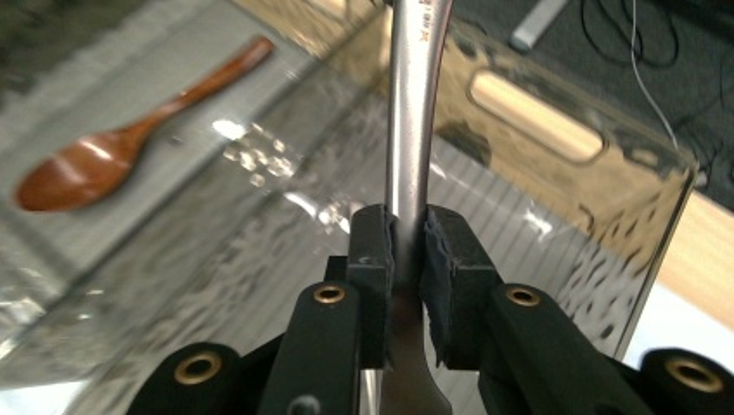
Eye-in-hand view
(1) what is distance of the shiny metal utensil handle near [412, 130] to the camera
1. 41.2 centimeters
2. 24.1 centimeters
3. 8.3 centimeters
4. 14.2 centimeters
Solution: 3. 8.3 centimeters
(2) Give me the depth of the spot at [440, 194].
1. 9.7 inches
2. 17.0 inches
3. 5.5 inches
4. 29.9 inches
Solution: 1. 9.7 inches
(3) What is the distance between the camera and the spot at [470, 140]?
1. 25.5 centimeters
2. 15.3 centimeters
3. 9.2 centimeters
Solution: 1. 25.5 centimeters
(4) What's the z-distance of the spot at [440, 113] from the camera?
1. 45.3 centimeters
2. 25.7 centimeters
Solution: 2. 25.7 centimeters
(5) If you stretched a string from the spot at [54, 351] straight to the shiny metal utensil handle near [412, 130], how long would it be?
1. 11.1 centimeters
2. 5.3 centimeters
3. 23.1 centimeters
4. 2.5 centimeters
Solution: 3. 23.1 centimeters
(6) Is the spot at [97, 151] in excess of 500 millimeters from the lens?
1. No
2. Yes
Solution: 1. No
